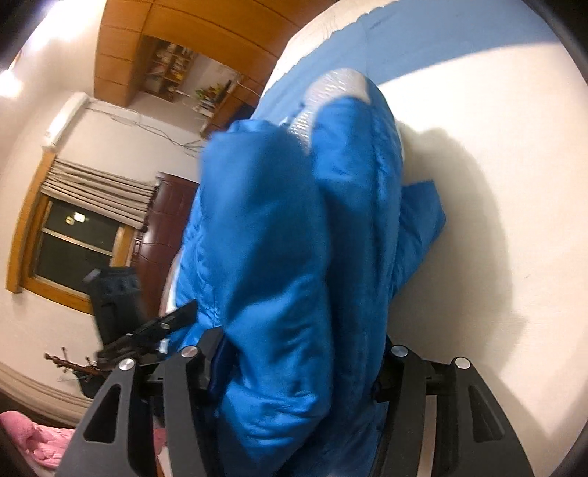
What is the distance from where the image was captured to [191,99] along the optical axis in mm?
2247

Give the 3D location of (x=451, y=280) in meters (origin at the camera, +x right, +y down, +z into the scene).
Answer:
(0.103, 0.020, 0.120)

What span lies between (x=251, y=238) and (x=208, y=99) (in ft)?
10.442

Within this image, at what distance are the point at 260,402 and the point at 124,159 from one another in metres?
2.839

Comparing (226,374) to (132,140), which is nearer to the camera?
(226,374)

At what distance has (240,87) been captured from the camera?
5.758 feet

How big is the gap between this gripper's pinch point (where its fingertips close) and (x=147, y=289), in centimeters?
245.2

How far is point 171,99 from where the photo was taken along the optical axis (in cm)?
214.8

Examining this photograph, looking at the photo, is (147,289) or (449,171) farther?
(147,289)

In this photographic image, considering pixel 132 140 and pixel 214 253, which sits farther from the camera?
pixel 132 140

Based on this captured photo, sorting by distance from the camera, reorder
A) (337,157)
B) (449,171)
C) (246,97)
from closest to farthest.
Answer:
(337,157)
(449,171)
(246,97)

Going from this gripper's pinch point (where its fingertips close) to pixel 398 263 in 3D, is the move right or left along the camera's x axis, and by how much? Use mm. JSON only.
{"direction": "right", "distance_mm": 52}

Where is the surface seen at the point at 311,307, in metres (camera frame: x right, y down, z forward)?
(0.006, 0.020, 0.075)

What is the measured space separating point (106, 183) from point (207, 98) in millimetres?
1669

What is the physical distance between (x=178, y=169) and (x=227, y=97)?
39.89 inches

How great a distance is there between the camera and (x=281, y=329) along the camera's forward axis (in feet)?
0.245

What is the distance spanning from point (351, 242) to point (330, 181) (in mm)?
27

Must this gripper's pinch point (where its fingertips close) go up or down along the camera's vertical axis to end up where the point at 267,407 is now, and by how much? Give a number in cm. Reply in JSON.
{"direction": "down", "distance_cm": 2.2}

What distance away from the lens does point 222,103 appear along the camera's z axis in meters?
1.956

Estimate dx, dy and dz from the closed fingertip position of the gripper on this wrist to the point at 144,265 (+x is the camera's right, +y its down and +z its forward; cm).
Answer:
(-156.5, 13.4, 184.5)

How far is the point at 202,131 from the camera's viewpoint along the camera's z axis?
236.8cm

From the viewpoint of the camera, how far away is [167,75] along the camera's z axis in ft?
5.861

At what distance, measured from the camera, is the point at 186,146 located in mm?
2340

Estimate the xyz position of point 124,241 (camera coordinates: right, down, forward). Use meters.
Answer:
(-1.771, -0.087, 1.871)

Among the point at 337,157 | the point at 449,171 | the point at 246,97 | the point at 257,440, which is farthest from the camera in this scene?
the point at 246,97

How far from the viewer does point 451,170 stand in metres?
0.133
